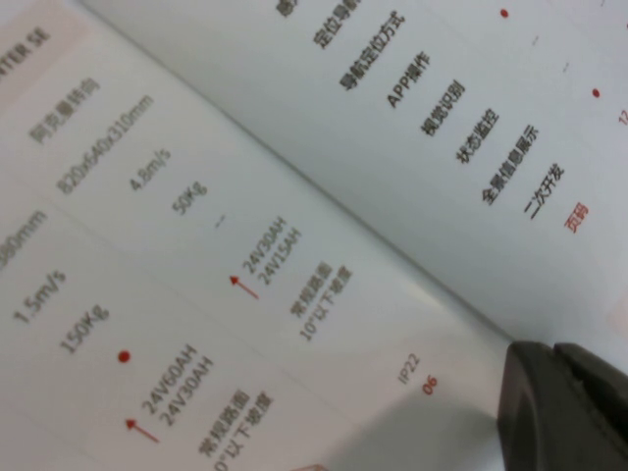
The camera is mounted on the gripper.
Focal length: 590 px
Query: The spot at pixel (168, 295) vs the spot at pixel (466, 30): is the first one nearer the camera? Return JSON.
Result: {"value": true}
Query: Estimate the distance from the camera to the spot at pixel (509, 383). Give it in inches. Return JSON.
Result: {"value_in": 4.2}
Query: Along the viewing direction, how far away is the spot at pixel (331, 200) (inches)? Return JSON.
Result: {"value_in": 4.6}
